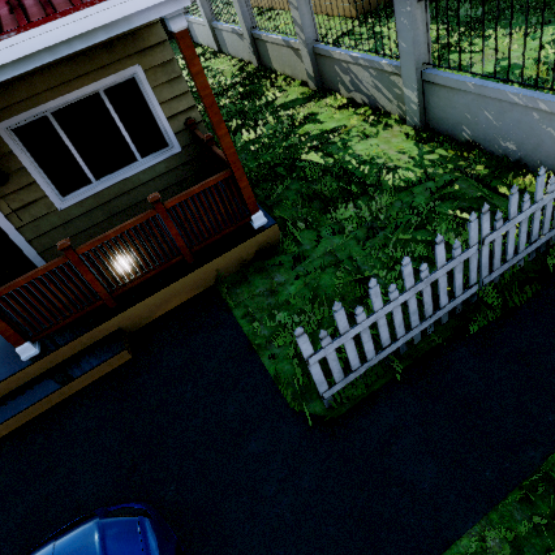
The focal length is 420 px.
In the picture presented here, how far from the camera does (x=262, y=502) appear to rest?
3.84m

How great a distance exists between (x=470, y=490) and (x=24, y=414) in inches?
183

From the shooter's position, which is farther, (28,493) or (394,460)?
(28,493)

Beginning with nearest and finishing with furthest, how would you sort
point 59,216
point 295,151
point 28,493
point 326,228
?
point 28,493 → point 326,228 → point 59,216 → point 295,151

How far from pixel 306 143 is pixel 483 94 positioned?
3230 mm

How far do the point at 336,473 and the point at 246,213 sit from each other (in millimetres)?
3564

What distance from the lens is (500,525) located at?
3.23m

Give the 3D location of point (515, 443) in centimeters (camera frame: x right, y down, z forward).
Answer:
(194, 132, 352)

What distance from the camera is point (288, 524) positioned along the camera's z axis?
3662 millimetres

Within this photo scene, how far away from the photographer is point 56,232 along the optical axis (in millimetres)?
6385

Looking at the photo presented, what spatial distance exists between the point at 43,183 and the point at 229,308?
325 cm

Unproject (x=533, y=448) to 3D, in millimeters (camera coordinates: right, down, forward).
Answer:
(2048, 1339, 3458)

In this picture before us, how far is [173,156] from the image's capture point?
652 cm

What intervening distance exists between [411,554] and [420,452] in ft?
2.35

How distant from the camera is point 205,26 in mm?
14140

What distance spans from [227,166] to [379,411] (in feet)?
11.6

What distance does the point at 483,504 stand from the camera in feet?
10.9

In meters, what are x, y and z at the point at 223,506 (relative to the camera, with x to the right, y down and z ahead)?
(-0.46, 1.94, 3.92)

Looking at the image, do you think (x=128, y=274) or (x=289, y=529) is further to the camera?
(x=128, y=274)

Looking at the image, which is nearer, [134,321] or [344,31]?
[134,321]

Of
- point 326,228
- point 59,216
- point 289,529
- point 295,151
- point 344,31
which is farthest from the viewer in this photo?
point 344,31

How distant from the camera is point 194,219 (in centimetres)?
629

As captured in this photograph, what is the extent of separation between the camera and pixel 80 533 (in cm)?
329
